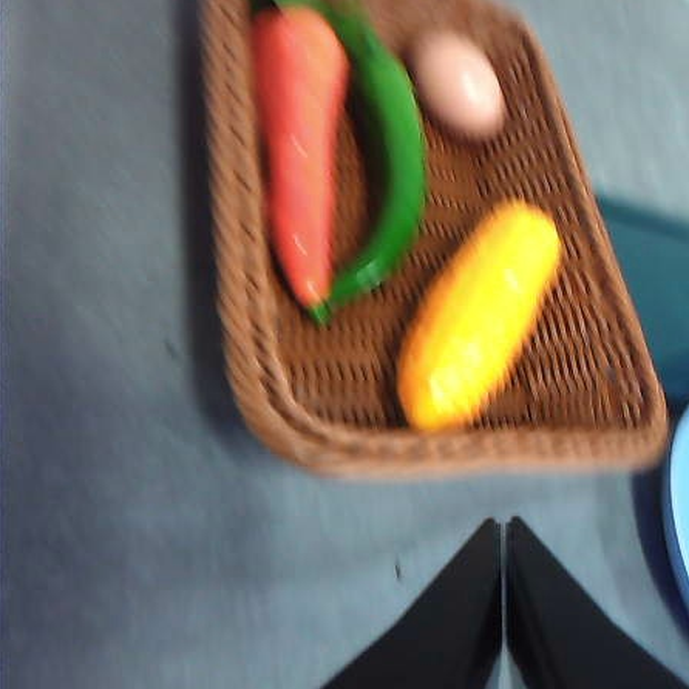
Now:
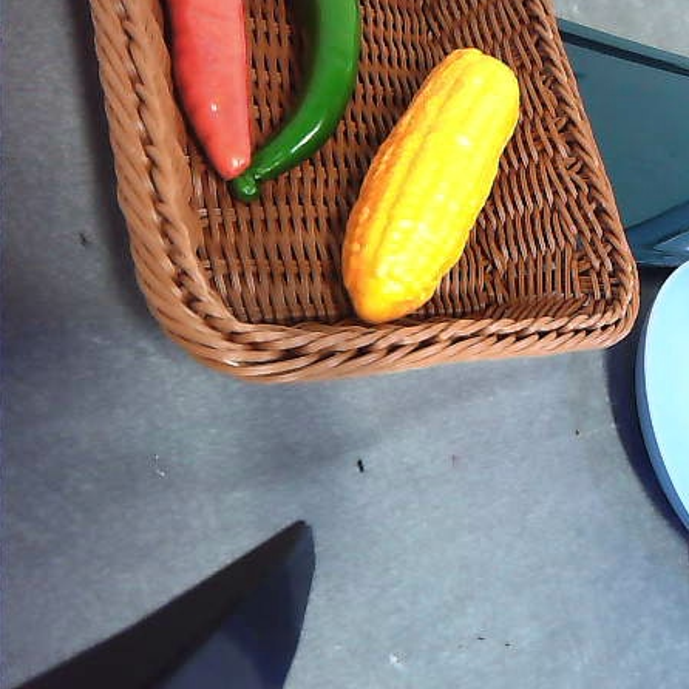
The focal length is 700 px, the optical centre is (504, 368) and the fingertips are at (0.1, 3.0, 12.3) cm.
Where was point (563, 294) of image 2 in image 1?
[594, 413]
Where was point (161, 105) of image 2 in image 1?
[261, 237]
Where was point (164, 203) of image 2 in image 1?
[257, 314]
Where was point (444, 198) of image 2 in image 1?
[491, 325]
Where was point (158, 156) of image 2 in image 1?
[256, 276]
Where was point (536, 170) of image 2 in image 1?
[571, 306]
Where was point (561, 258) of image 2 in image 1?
[592, 381]
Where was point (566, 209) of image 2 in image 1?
[597, 339]
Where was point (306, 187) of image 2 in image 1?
[366, 313]
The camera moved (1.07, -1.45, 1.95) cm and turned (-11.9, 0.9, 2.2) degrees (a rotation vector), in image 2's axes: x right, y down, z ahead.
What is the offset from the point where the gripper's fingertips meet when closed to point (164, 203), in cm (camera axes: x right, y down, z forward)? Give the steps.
Same point in image 1: (257, 314)
Lens distortion: small
Corrected for the turn = (257, 314) rotated by (11.9, -0.9, -2.2) degrees = (230, 173)
Shift in x = 230 - 164 = 66 px
Pixels from centre = 230 - 504 = -274 px
Depth = (focal length × move right - pixels from centre × move ahead) / shift = (700 × 1.07 - (-274) × 1.95) / 66 = (749 - (-534.3)) / 66 = 1283.3 / 66 = 19.4 cm
Right of the camera = (x - centre x) × depth / focal length = (164 - 504) × 19.4 / 700 = -9.4 cm
Down from the camera = (y - centre y) × depth / focal length = (203 - 368) × 19.4 / 700 = -4.6 cm
From the fingertips = (right, down, depth) - fingertips = (-9.4, -4.6, 19.4) - (0.1, 3.0, 12.3) = (-9.5, -7.6, 7.1) cm
Between the fingers? no
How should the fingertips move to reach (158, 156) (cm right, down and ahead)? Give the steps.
Same point in image 1: (256, 276)
Lens distortion: small
Corrected for the turn = (256, 276) rotated by (11.9, -0.9, -2.2) degrees = (224, 131)
Shift in x = 224 - 158 = 66 px
Pixels from centre = 224 - 504 = -280 px
Depth = (focal length × move right - pixels from centre × move ahead) / shift = (700 × 1.07 - (-280) × 1.95) / 66 = (749 - (-546)) / 66 = 1295 / 66 = 19.6 cm
Right of the camera = (x - centre x) × depth / focal length = (158 - 504) × 19.6 / 700 = -9.7 cm
Down from the camera = (y - centre y) × depth / focal length = (156 - 368) × 19.6 / 700 = -5.9 cm
From the fingertips = (right, down, depth) - fingertips = (-9.7, -5.9, 19.6) - (0.1, 3.0, 12.3) = (-9.8, -8.9, 7.3) cm
Between the fingers? no
